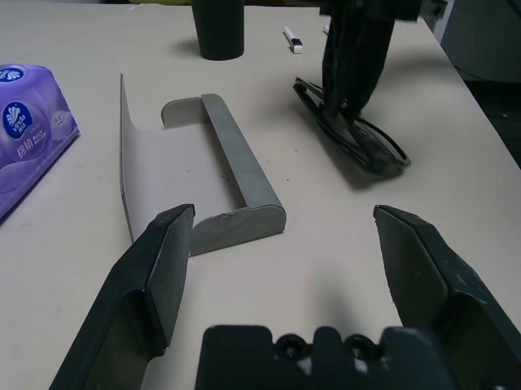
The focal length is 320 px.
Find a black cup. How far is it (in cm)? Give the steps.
Position in the image: (220, 18)
Edge pixels: (196, 30), (243, 30)
Apparent size = 243 - 196 = 47 px
Physical size ~ 6.1 cm
Depth = focal length * physical size / apparent size = 320 * 6.1 / 47 = 41.5 cm
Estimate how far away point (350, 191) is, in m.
0.216
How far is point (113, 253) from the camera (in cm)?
18.3
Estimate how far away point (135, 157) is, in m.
0.255
